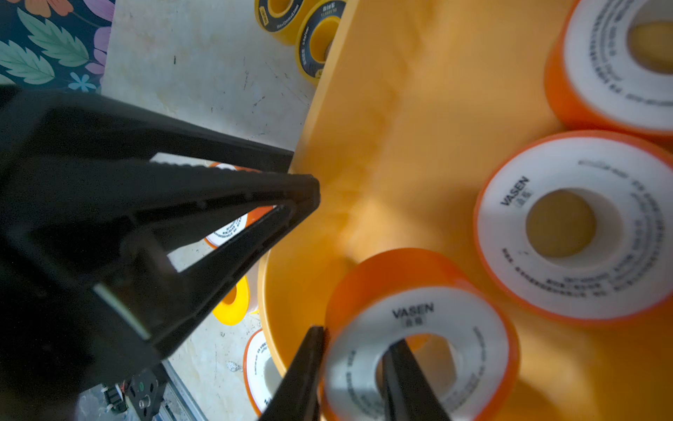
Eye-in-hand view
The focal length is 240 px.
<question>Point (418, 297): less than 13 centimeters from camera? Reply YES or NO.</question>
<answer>YES</answer>
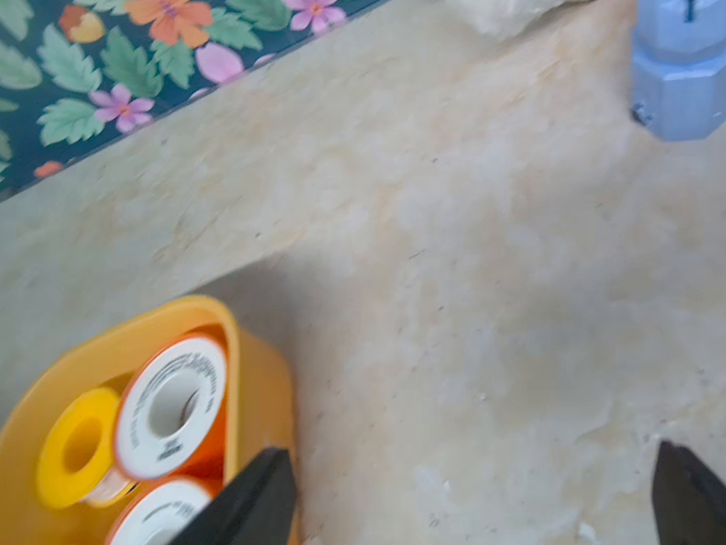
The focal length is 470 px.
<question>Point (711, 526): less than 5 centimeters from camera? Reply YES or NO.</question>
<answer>NO</answer>
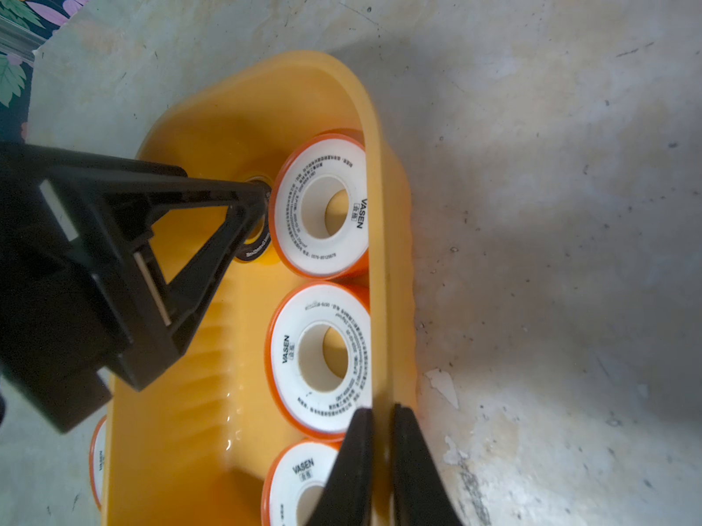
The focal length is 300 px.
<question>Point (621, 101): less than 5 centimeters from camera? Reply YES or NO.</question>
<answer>NO</answer>
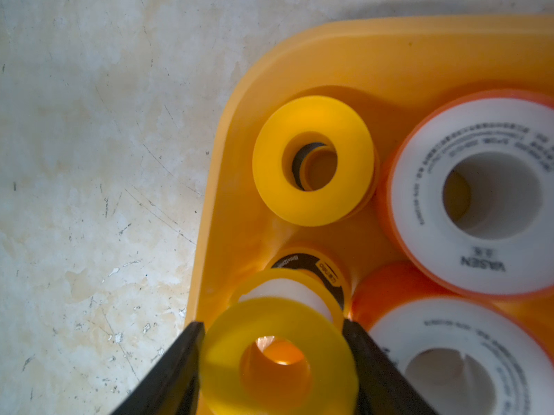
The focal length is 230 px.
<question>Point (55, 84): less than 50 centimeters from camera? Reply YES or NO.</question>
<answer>YES</answer>
